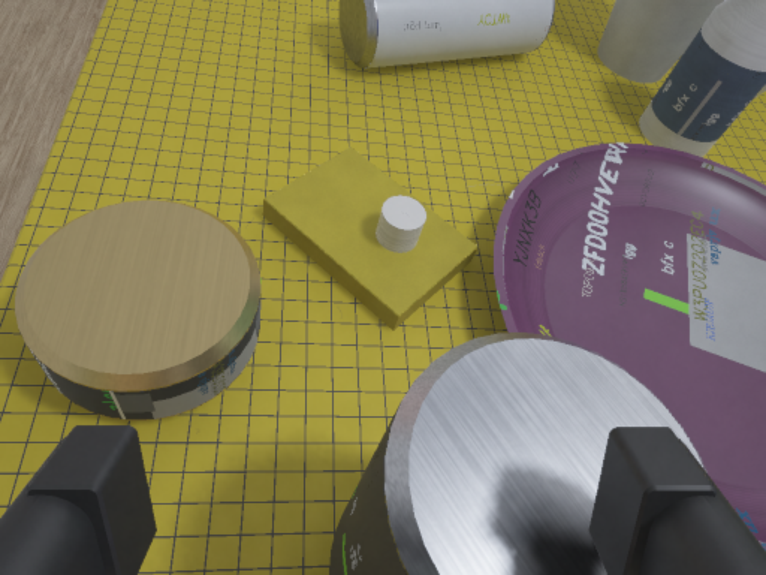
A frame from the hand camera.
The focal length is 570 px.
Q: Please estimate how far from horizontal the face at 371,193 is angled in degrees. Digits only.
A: 0
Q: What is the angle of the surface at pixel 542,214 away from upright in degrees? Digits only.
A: 63
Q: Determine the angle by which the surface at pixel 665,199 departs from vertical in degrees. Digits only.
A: 67
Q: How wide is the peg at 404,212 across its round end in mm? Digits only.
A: 20
